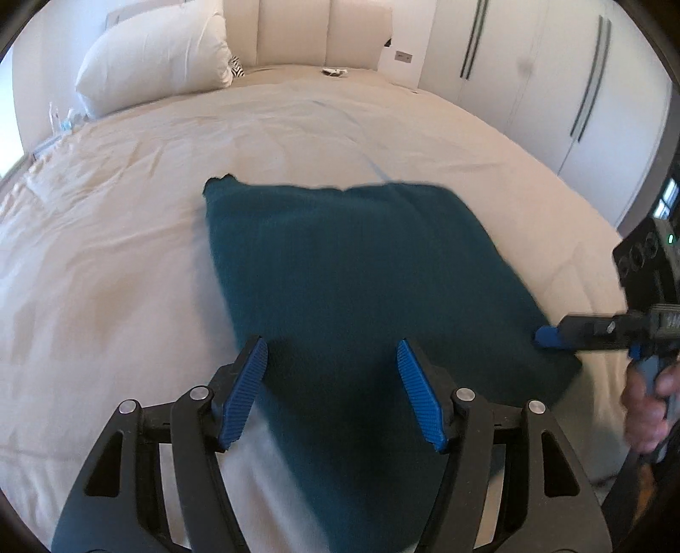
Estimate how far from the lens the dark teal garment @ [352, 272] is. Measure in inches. 7.3
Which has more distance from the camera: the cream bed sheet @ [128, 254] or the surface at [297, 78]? surface at [297, 78]
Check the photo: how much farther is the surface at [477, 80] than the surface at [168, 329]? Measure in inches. 55.9
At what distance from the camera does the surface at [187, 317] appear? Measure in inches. 7.0
